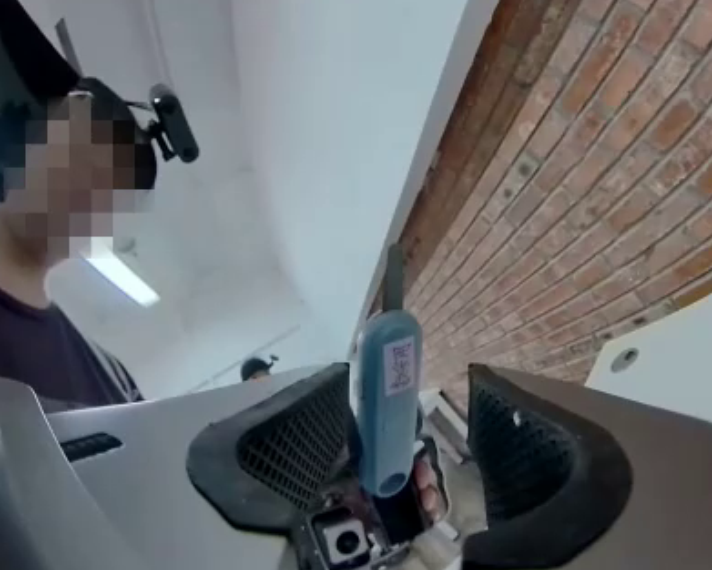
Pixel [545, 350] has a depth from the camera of 76.3 centimeters.
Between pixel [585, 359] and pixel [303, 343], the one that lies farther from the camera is pixel [303, 343].
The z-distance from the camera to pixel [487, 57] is 42.6 centimeters.
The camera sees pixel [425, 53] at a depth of 42.1 centimeters.
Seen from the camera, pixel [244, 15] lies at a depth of 100.7 centimeters.
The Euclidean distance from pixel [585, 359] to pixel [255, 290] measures 360.2 centimeters.
